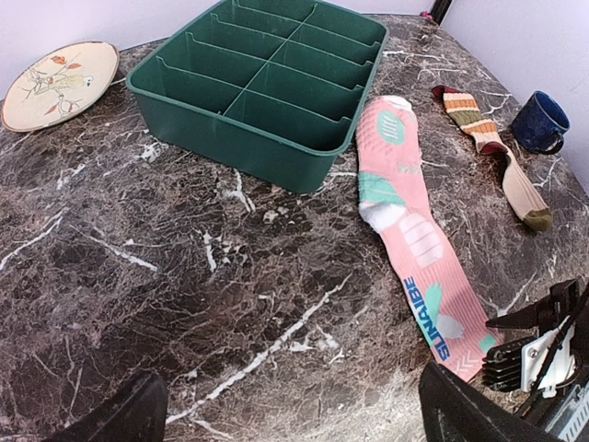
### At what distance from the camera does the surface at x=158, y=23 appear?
about 436 millimeters

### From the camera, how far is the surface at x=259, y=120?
about 332 millimeters

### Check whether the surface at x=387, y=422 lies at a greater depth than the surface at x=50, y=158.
no

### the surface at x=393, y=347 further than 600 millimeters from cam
no

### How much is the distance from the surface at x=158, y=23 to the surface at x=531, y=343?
about 642 millimeters

